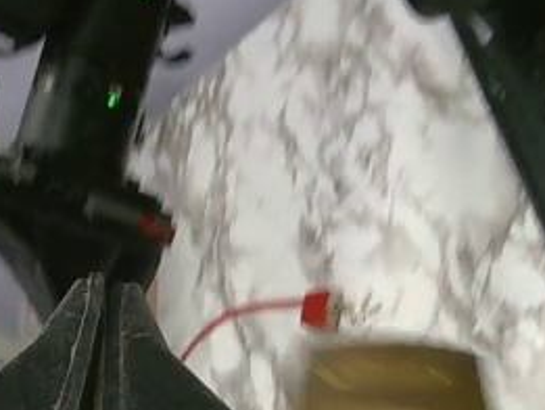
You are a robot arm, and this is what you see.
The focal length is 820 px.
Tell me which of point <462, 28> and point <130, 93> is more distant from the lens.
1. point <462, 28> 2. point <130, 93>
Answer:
1
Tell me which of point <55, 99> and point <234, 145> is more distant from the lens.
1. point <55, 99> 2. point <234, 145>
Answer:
2
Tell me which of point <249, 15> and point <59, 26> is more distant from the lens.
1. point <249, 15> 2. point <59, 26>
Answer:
1
